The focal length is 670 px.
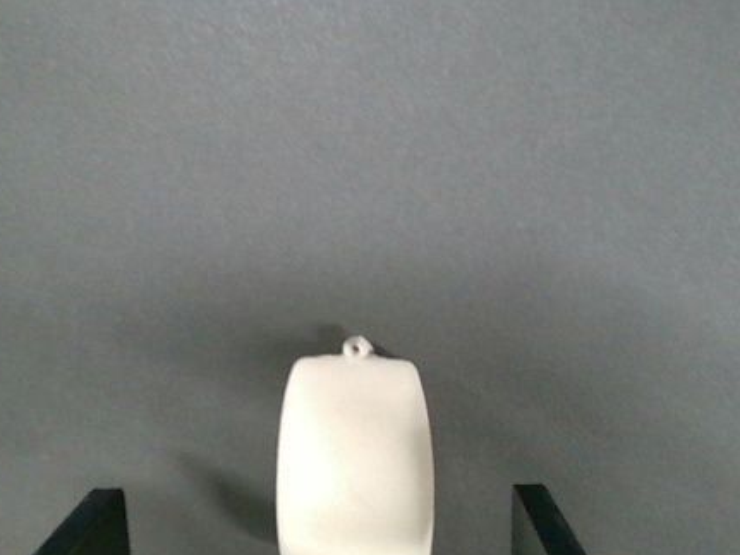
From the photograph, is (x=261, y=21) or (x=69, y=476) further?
(x=69, y=476)

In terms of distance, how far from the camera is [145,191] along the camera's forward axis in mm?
175

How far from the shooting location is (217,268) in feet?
0.585

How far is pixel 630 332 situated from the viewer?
0.177 metres

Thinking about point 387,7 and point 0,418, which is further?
point 0,418

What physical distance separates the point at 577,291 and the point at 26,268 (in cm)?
14.9

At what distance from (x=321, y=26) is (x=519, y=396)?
0.110m

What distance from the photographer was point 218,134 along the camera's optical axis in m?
0.171

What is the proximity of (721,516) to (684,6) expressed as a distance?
13.7cm

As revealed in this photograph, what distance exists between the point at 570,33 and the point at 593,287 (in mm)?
65

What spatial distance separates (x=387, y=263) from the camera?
17.6 cm

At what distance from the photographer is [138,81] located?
170 millimetres

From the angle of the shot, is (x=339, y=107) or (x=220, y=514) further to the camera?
(x=220, y=514)

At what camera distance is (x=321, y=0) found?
164 millimetres

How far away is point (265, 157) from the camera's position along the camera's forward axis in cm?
17.2

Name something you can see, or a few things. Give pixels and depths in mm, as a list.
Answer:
- bun (352,481): 144 mm

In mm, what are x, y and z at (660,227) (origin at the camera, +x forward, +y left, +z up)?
(172, -75, 13)

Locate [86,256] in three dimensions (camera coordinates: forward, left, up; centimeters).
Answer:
(17.9, 7.7, 0.6)
